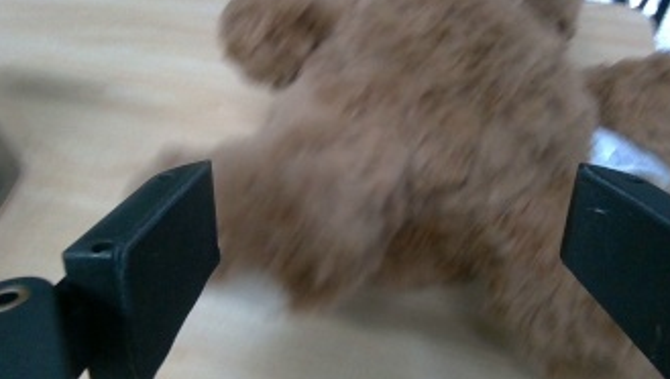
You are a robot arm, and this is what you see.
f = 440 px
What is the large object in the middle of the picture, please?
A furry stuffed animal.

The surface at x=88, y=131 to the teddy bear near x=424, y=157, how far?
10.3 in

camera distance: the surface at x=15, y=82 less than the teddy bear near x=424, y=157? True or false?
False

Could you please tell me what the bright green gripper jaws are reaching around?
The jaws are black, not green; they're around a plush toy.

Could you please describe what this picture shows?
A fluffy brown stuffed toy lies on a light wooden surface between the two black jaws of a gripper.

How far do you reckon the surface at x=343, y=210 is from the surface at x=15, y=82?
13.6 in

Is the surface at x=613, y=125 further away from the camera than the surface at x=88, y=131? True or false?
False

